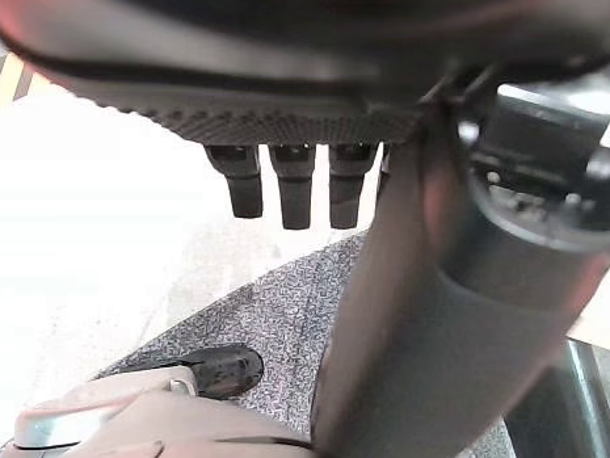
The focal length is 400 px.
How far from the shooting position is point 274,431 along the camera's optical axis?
166 millimetres

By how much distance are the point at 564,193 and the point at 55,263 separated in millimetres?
678

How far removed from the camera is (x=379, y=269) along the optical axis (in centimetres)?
8.5

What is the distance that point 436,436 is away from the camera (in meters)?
0.088

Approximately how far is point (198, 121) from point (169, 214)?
607 mm

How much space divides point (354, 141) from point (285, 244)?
0.594 meters

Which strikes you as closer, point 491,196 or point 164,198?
point 491,196

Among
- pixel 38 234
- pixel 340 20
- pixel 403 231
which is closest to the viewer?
pixel 340 20

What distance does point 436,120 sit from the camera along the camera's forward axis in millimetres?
68

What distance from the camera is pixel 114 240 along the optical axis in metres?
0.626

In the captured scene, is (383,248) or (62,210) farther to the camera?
(62,210)

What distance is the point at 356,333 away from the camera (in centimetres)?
9.3

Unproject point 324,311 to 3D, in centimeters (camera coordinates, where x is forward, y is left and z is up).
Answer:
(64.3, -3.2, -13.6)

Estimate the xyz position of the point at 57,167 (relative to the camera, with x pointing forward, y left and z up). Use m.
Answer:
(0.647, 0.384, 0.094)

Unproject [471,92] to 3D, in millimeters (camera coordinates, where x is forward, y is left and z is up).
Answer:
(61, -26, 21)

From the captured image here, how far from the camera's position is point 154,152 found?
0.680 meters

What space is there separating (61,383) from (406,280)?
63.0cm

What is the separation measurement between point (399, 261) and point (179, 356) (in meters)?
0.579

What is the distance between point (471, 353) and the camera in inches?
2.85

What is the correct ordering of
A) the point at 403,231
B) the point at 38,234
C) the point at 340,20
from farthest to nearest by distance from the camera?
1. the point at 38,234
2. the point at 403,231
3. the point at 340,20

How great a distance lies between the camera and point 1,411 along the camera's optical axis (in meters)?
0.538

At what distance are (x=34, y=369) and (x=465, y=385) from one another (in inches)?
25.38

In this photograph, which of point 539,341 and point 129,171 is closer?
point 539,341
